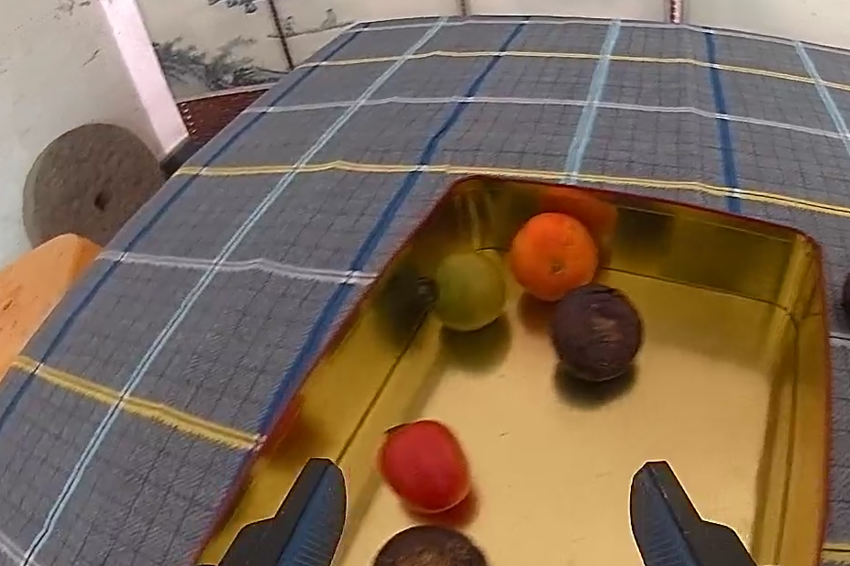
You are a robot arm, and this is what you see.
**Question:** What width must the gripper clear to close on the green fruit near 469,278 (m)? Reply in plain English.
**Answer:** roughly 0.030 m

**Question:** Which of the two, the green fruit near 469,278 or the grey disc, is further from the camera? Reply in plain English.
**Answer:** The grey disc is more distant.

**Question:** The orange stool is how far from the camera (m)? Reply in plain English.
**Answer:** Roughly 0.633 m.

